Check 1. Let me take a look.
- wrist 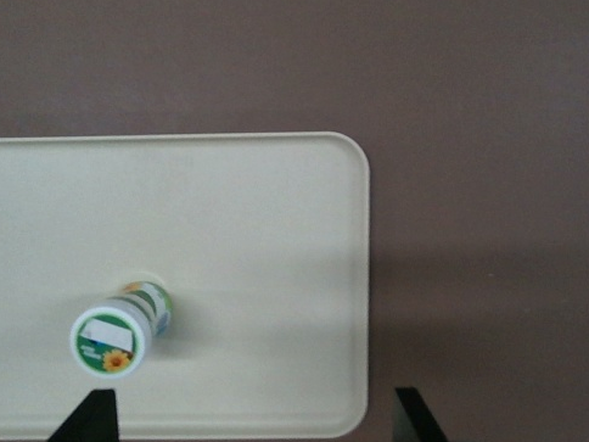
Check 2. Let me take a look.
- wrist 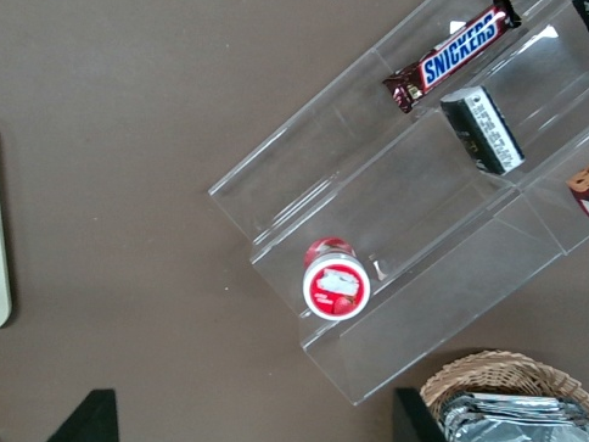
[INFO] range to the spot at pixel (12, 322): 0.575 m
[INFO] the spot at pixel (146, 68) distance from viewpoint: 0.515 m
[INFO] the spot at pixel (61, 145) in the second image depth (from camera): 0.532 m
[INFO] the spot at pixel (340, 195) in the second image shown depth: 0.458 m
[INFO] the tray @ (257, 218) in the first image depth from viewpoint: 0.402 m
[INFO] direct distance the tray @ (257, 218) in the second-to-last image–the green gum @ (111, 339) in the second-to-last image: 0.150 m
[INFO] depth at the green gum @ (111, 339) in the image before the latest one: 0.325 m
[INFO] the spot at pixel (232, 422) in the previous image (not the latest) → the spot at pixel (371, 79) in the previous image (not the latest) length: 0.326 m
